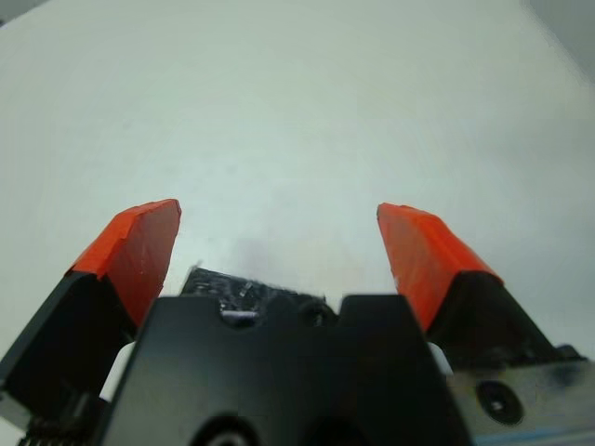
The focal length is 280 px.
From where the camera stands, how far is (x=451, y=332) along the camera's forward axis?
0.08m
